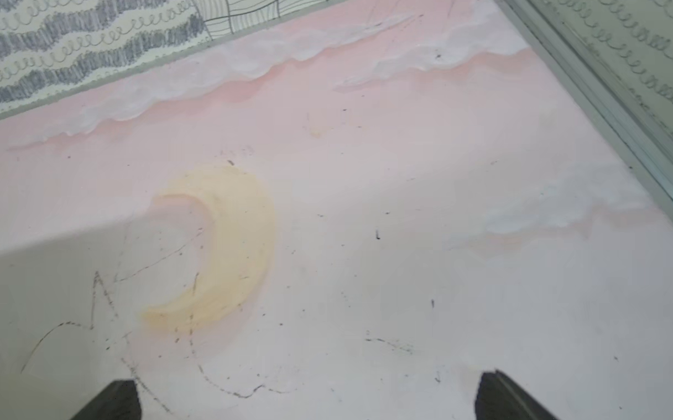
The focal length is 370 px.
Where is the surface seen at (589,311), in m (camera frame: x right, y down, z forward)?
(0.158, 0.059, 0.254)

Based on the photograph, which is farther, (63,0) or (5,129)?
(5,129)

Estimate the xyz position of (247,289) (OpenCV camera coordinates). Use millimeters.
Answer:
(-73, 59, 297)

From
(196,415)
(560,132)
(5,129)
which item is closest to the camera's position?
(196,415)

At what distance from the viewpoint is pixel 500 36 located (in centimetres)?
38.0

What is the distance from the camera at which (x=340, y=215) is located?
0.32 metres

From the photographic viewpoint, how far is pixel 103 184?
1.236ft

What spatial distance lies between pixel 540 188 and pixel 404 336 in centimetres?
14.9

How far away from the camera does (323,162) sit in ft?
1.13

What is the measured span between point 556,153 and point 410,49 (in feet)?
0.57

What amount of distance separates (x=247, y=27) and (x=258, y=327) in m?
0.39

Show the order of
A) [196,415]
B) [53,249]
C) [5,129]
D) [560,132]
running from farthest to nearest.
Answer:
[5,129], [53,249], [560,132], [196,415]

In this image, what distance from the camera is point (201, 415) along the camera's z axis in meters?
0.26

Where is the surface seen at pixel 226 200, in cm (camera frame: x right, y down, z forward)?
(-10.4, -0.9, 34.1)

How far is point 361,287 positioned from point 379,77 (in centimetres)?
20.9

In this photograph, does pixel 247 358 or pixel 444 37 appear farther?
pixel 444 37

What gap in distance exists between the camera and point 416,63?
38.3cm

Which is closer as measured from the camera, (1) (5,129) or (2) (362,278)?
(2) (362,278)

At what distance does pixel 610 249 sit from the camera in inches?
10.63

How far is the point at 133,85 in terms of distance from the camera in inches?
17.73

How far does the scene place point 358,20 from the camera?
0.43 m

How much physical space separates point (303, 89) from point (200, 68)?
149 mm

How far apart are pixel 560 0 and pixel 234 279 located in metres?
0.45
